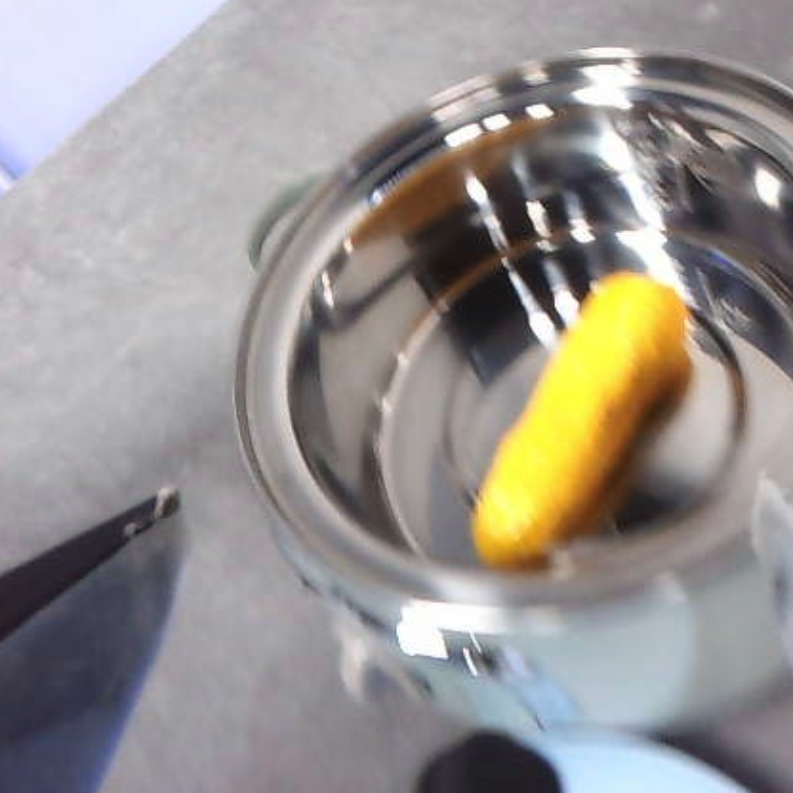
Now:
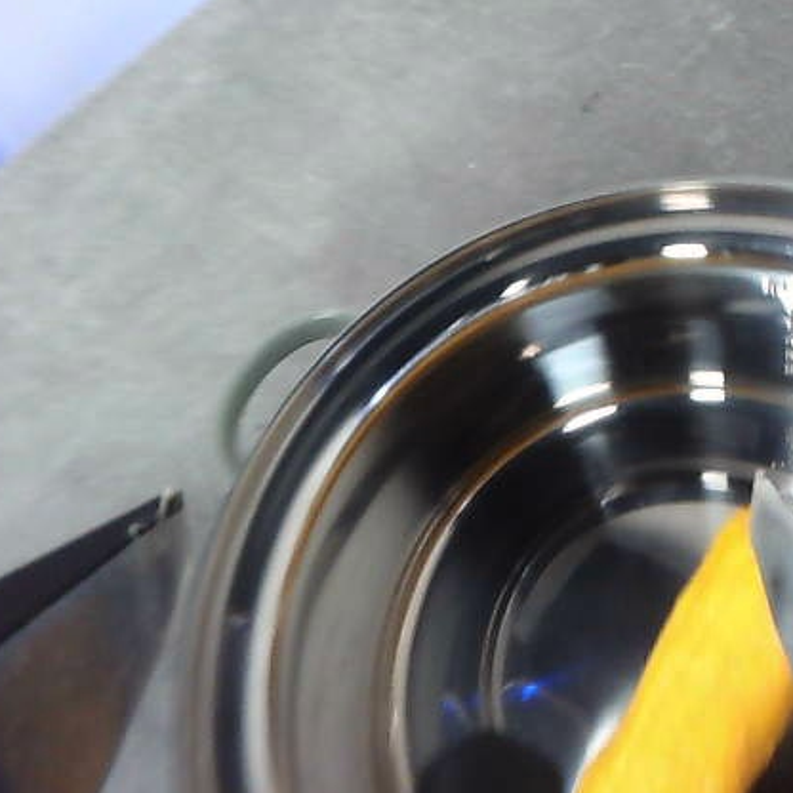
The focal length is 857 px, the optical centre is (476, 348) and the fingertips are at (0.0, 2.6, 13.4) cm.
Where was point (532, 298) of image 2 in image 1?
[454, 153]
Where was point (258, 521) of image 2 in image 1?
[277, 290]
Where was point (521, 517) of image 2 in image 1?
[477, 319]
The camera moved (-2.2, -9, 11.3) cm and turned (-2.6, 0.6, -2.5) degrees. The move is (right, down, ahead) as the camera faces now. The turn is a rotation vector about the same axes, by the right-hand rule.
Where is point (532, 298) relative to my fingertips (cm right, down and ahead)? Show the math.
Same point in image 1: (454, 153)
Lens distortion: small
With the camera's turn undone = (454, 153) rotated by (2.6, -0.6, 2.5) degrees = (454, 111)
Shift in y = 111 - 298 = -187 px
Pixels from centre = 111 - 348 = -237 px
Depth = (focal length * move down - pixels from centre * move ahead) / shift = (857 * (-9) - (-237) * 11.3) / (-187) = (-7713 - (-2678.1)) / (-187) = -5034.9 / (-187) = 26.9 cm
Right of the camera = (x - centre x) * depth / focal length = (532 - 476) * 26.9 / 857 = 1.8 cm
Down from the camera = (y - centre y) * depth / focal length = (298 - 348) * 26.9 / 857 = -1.6 cm
Offset = (right, down, depth) - fingertips = (1.8, -1.6, 26.9) - (0.0, 2.6, 13.4) = (1.8, -4.2, 13.5) cm
Between the fingers? no
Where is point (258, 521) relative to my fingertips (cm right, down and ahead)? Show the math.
Same point in image 1: (277, 290)
Lens distortion: small
With the camera's turn undone = (277, 290) rotated by (2.6, -0.6, 2.5) degrees = (270, 242)
Shift in y = 242 - 521 = -279 px
Pixels from centre = 242 - 348 = -106 px
Depth = (focal length * move down - pixels from centre * move ahead) / shift = (857 * (-9) - (-106) * 11.3) / (-279) = (-7713 - (-1197.8)) / (-279) = -6515.2 / (-279) = 23.4 cm
Right of the camera = (x - centre x) * depth / focal length = (258 - 476) * 23.4 / 857 = -6.0 cm
Down from the camera = (y - centre y) * depth / focal length = (521 - 348) * 23.4 / 857 = 4.7 cm
Offset = (right, down, depth) - fingertips = (-6.0, 4.7, 23.4) - (0.0, 2.6, 13.4) = (-6.0, 2.1, 10.0) cm
Between the fingers? no
